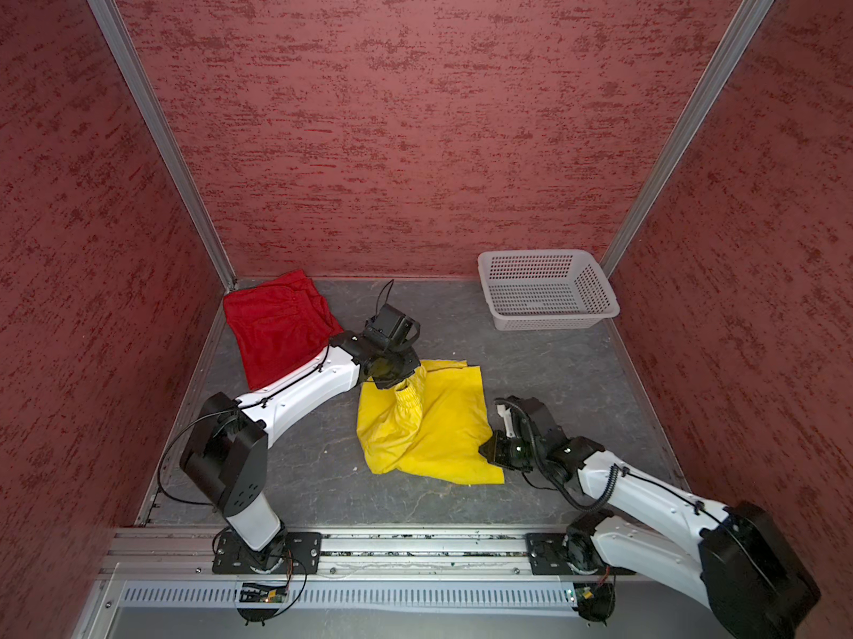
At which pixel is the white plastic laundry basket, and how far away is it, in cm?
(569, 289), 121.2 cm
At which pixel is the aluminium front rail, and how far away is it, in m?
(135, 553), 0.762 m
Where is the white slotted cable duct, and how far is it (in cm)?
(302, 598), 71.2 cm
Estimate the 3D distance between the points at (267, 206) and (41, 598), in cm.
90.3
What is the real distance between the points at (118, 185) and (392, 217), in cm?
62.6
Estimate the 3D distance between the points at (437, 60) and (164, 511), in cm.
108.1
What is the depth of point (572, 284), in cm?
121.8
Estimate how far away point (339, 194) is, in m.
1.025
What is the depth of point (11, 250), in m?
0.564
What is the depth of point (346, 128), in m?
0.894
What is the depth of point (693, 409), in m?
0.876
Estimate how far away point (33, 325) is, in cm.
59.0
